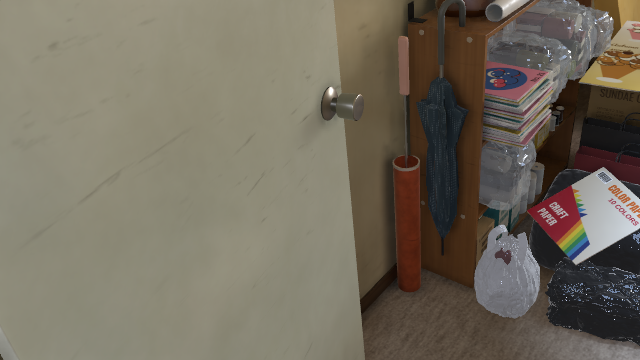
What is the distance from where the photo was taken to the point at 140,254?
75.3 cm

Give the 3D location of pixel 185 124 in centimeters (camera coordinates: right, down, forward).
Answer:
(-17.8, -7.3, 78.6)

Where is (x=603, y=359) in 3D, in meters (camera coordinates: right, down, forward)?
(0.823, 0.521, 1.725)

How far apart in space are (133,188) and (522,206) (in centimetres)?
182.2

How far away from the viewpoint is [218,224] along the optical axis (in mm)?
894

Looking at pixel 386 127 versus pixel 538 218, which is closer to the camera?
pixel 386 127

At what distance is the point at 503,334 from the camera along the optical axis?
1838 mm

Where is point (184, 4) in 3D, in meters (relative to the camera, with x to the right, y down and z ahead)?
(-0.170, -0.220, 0.744)

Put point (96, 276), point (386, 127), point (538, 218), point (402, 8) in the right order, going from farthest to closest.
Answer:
point (538, 218) → point (386, 127) → point (402, 8) → point (96, 276)

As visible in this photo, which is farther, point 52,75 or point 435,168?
point 435,168

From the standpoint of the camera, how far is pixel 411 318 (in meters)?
1.93

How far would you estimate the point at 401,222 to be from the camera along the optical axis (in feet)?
6.16

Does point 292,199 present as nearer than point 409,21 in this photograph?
Yes

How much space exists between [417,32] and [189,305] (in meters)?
1.09

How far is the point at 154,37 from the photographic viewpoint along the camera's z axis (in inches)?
27.86

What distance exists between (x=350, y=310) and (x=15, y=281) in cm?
97.0

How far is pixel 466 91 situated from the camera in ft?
5.42

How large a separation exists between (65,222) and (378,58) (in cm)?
114.7

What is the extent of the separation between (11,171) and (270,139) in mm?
469

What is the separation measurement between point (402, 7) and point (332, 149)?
2.121ft

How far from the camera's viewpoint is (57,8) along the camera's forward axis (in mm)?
584

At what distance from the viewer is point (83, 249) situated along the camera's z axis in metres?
0.67

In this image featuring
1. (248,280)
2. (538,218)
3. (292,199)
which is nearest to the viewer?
(248,280)
